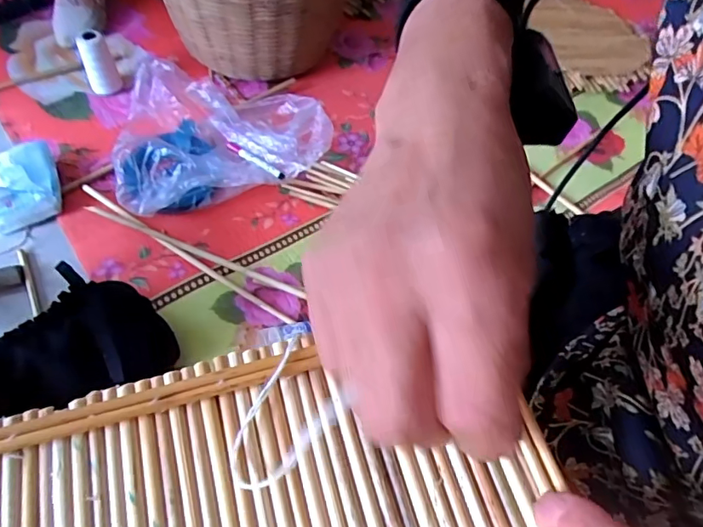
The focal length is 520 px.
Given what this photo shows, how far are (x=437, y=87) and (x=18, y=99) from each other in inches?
37.02

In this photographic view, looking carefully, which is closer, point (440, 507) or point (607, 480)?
point (440, 507)

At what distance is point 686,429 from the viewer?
0.646 ft

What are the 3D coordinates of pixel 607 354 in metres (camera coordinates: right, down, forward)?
(0.116, 0.041, 0.233)

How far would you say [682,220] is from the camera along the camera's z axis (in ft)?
0.560

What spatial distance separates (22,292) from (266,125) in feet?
1.414

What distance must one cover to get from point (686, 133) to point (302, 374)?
162 millimetres

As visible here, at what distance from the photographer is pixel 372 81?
3.357 ft

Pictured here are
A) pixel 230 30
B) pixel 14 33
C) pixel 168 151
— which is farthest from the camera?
pixel 14 33

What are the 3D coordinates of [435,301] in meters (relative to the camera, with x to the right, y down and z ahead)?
(0.023, 0.010, 0.142)

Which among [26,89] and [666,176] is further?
[26,89]

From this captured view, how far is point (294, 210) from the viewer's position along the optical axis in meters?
0.834

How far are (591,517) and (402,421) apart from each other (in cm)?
7.7

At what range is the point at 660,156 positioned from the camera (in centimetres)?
17.9

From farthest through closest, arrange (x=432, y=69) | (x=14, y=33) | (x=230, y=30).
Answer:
(x=14, y=33)
(x=230, y=30)
(x=432, y=69)

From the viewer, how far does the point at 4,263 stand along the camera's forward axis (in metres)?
0.722

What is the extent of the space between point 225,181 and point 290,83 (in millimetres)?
347

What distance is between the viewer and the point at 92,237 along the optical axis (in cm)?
76.9

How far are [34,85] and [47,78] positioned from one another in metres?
0.037

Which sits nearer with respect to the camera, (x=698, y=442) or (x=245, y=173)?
(x=698, y=442)

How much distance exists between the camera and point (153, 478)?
18.3 centimetres

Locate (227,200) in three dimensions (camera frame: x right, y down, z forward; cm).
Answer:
(-19.4, -9.9, 80.6)

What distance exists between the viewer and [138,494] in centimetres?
18.0
